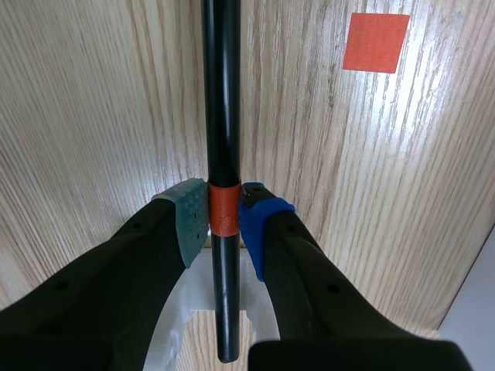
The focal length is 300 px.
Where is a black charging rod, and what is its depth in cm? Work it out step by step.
Location: (220, 93)
Edge pixels: (207, 181), (240, 181)
Apparent size = 240 - 207 = 33 px
Physical size ≈ 1.1 cm
Depth = focal length · physical size / apparent size = 300 · 1.1 / 33 = 10.0 cm
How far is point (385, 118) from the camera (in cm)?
12.1
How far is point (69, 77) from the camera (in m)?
0.111
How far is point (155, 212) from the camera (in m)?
0.086
